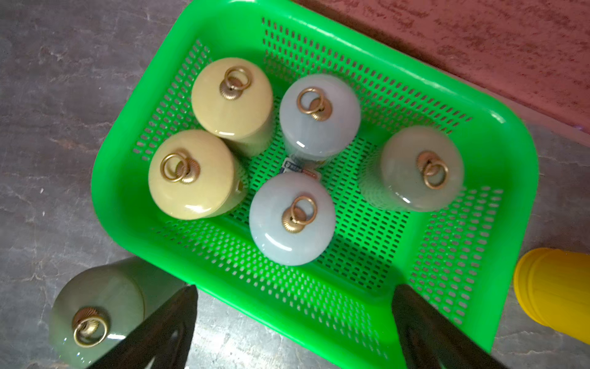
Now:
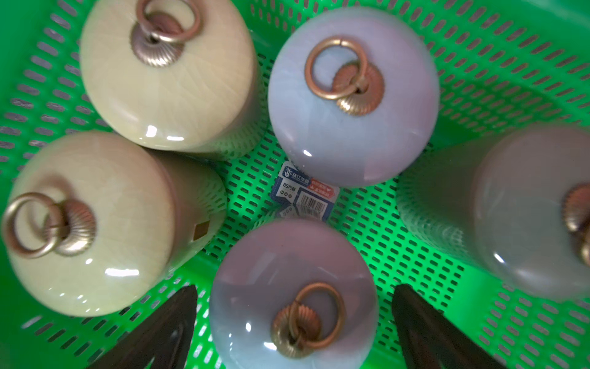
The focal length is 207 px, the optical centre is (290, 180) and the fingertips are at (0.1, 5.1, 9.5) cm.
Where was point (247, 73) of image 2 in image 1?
[269, 104]
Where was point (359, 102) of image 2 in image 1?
[321, 115]
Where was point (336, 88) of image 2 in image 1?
[311, 108]
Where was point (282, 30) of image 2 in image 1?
[288, 82]
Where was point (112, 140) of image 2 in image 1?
[205, 132]
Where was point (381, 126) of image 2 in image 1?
[331, 125]
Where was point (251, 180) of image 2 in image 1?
[264, 170]
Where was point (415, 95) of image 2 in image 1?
[347, 112]
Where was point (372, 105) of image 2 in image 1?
[327, 116]
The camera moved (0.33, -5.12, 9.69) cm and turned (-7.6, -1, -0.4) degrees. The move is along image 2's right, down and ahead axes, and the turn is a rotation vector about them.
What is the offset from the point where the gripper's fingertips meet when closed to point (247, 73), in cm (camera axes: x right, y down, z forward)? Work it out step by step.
In image 1: (269, 104)
Lens distortion: small
With the camera's turn undone = (269, 104) rotated by (7.6, 1, 0.4) degrees = (272, 71)
Parallax in x = 272 - 247 = 25 px
Pixels from centre = 272 - 290 = -18 px
Depth = (focal length × move right - pixels from centre × move ahead) / parallax = (207 × 0.33 - (-18) × 9.69) / 25 = (68.31 - (-174.42)) / 25 = 242.73 / 25 = 9.7 cm
Right of the camera ≈ -2.0 cm
Down from the camera ≈ -4.7 cm
Offset = (right, down, depth) - fingertips = (-2.0, -4.7, 9.7) - (0.1, 5.1, 9.5) = (-2.1, -9.8, 0.2) cm
Between the fingers? no
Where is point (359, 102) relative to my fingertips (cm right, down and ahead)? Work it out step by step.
In image 1: (321, 115)
Lens distortion: small
With the camera's turn undone = (321, 115) rotated by (7.6, 1, 0.4) degrees = (327, 83)
Parallax in x = 327 - 359 = -32 px
Pixels from centre = 327 - 290 = 37 px
Depth = (focal length × move right - pixels from centre × move ahead) / parallax = (207 × 0.33 - 37 × 9.69) / (-32) = (68.31 - 358.53) / (-32) = -290.22 / (-32) = 9.1 cm
Right of the camera ≈ 3.0 cm
Down from the camera ≈ -3.2 cm
Offset = (right, down, depth) - fingertips = (3.0, -3.2, 9.1) - (0.1, 5.1, 9.5) = (2.9, -8.3, -0.4) cm
Between the fingers? no
